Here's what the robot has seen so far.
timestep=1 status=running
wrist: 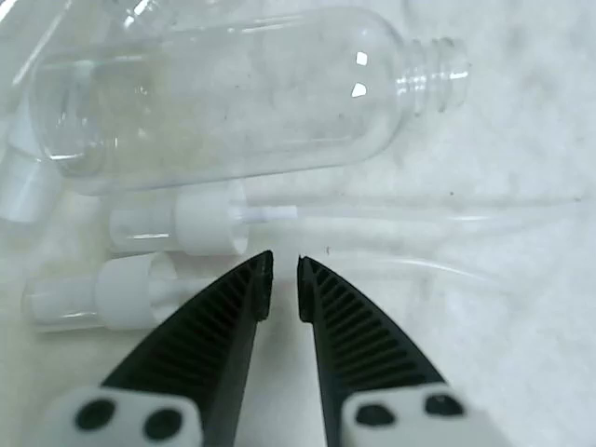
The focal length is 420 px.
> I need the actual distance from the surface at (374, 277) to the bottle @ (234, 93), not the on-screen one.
0.08 m
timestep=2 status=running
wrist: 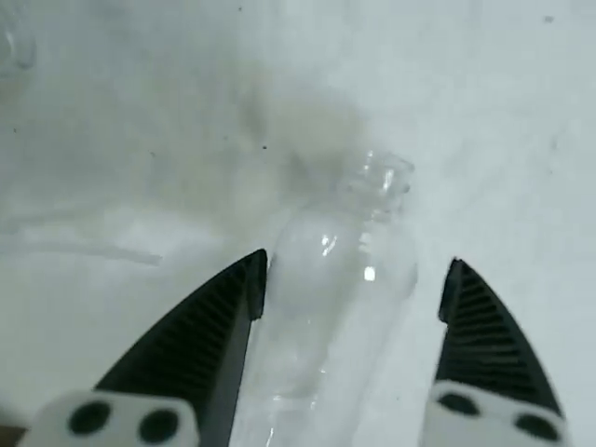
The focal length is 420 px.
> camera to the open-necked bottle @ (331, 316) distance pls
0.16 m
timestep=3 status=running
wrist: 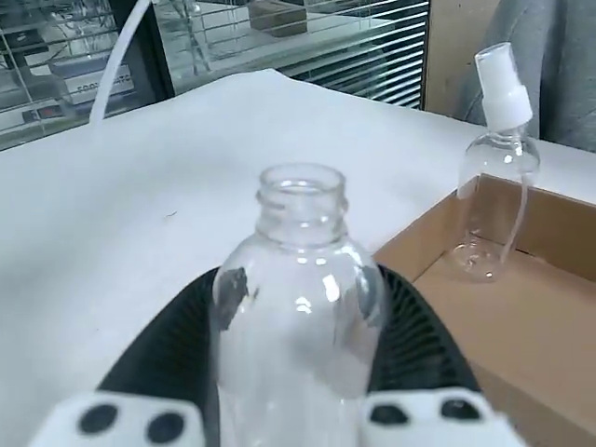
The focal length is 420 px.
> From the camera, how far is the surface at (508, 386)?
0.17 m
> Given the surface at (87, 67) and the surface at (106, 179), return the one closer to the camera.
The surface at (106, 179)
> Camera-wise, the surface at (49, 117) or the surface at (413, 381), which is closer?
The surface at (413, 381)
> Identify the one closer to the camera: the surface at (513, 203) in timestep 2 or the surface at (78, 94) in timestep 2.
The surface at (78, 94) in timestep 2
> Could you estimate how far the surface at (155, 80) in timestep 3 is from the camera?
0.66 m
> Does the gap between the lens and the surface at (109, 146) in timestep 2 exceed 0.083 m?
Yes
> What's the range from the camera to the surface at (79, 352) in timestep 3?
0.26 m
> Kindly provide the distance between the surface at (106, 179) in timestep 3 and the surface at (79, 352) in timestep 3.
0.24 m
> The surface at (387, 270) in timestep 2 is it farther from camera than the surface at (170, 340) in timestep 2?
Yes
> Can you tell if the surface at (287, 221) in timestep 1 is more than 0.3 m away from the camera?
No
